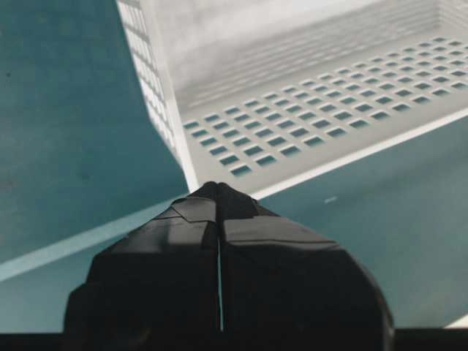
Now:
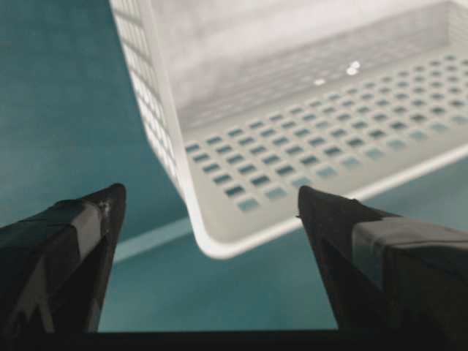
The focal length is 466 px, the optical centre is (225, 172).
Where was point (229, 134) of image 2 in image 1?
[226, 112]
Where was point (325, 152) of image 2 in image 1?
[315, 126]
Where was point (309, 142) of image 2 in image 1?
[301, 117]
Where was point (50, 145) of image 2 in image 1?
[58, 123]
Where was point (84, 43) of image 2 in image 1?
[89, 27]
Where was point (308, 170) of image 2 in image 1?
[299, 141]
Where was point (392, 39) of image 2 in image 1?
[383, 22]
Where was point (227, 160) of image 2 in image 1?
[224, 135]
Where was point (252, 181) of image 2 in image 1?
[246, 152]
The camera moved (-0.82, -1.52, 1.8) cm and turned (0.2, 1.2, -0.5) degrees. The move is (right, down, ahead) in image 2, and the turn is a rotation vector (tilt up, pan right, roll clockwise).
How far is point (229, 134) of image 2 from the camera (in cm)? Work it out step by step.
In image 1: (226, 112)
Lens distortion: small
With the camera's turn undone = (226, 112) rotated by (-0.2, -1.2, 0.5) degrees = (217, 114)
Shift in y = 114 - 134 = -20 px
Pixels from centre = 114 - 172 = -58 px
Depth = (focal length * move down - pixels from centre * move ahead) / shift = (466 * (-1.52) - (-58) * 1.8) / (-20) = (-708.32 - (-104.4)) / (-20) = -603.92 / (-20) = 30.2 cm
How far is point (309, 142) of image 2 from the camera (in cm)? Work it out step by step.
In image 1: (301, 117)
Lens distortion: small
With the camera's turn undone = (301, 117) rotated by (-0.2, -1.2, 0.5) degrees = (291, 119)
Shift in y = 119 - 142 = -23 px
Pixels from centre = 119 - 172 = -53 px
Depth = (focal length * move down - pixels from centre * move ahead) / shift = (466 * (-1.52) - (-53) * 1.8) / (-23) = (-708.32 - (-95.4)) / (-23) = -612.92 / (-23) = 26.6 cm
